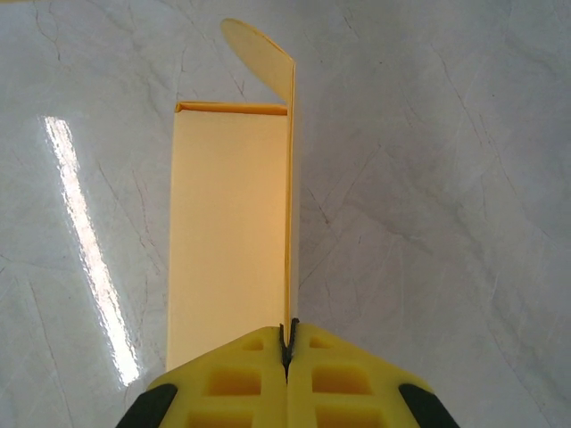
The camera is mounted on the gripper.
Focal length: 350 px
Operator: How far into the scene is pixel (566, 133), counting from the camera in centimetres?
Robot: 22.2 cm
Operator: What distance is pixel (99, 309) from the camera at in centimetres?
Robot: 21.5 cm
Operator: how far pixel (49, 215) from pixel (34, 95)
Use centimetres.
Robot: 7.5 cm
Operator: depth of pixel (512, 339)
Use centimetres.
Robot: 22.0 cm
Operator: How much is the distance from pixel (566, 133) to pixel (99, 309) in centimetres?
Robot: 31.4 cm
Operator: Say how far pixel (42, 288) is from pixel (512, 339). Use centimetres.
Robot: 29.6 cm
Operator: Tell me the distance from the viewpoint to pixel (107, 233). Use centimetres.
Robot: 21.5 cm
